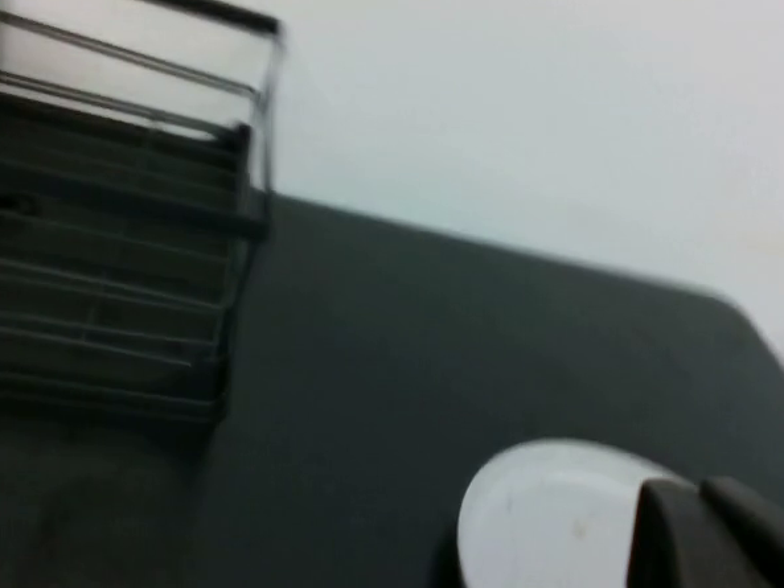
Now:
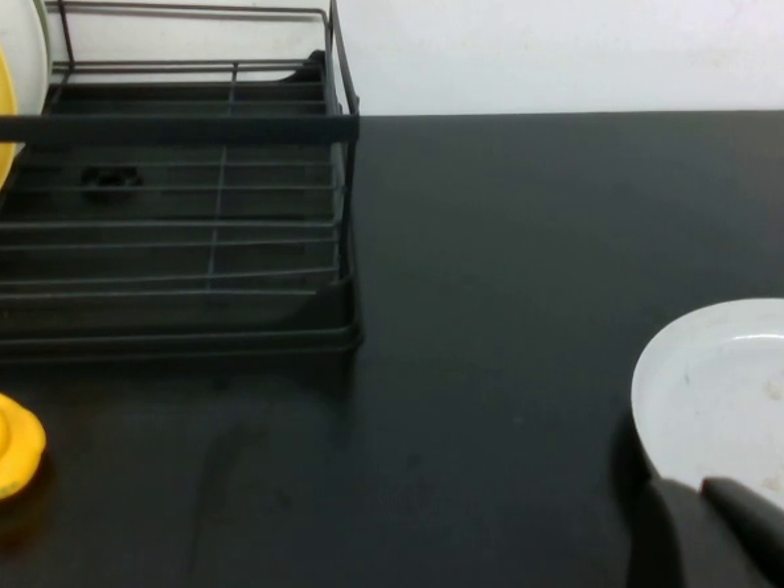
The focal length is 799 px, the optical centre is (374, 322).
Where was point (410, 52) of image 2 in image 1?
[327, 144]
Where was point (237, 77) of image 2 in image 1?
[157, 126]
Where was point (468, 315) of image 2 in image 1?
[330, 408]
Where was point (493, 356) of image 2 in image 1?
[345, 452]
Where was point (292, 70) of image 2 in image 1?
[213, 134]
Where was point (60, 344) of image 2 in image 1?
out of view
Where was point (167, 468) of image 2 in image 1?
[4, 513]
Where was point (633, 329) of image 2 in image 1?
[473, 449]
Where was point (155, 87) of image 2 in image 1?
[73, 118]
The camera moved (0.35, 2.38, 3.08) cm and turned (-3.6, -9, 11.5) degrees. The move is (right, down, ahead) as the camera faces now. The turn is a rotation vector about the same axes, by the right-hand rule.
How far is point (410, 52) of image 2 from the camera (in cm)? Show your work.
Match in image 1: (327, 144)
Lens distortion: small
Corrected for the turn = (327, 144) rotated by (3.6, 9, -11.5) degrees = (412, 91)
Shift in y = 91 − 52 = 39 px
Pixels from centre = 91 − 322 = -231 px
Depth = (focal length × move down − pixels from centre × move ahead) ÷ shift = (799 × 2.38 − (-231) × 3.08) ÷ 39 = (1901.62 − (-711.48)) ÷ 39 = 2613.1 ÷ 39 = 67.0 cm
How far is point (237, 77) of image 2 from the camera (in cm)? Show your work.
Match in image 1: (157, 126)
Lens distortion: small
Corrected for the turn = (157, 126) rotated by (3.6, 9, -11.5) degrees = (246, 114)
Shift in y = 114 − 77 = 37 px
Pixels from centre = 114 − 322 = -208 px
Depth = (focal length × move down − pixels from centre × move ahead) ÷ shift = (799 × 2.38 − (-208) × 3.08) ÷ 37 = (1901.62 − (-640.64)) ÷ 37 = 2542.26 ÷ 37 = 68.7 cm
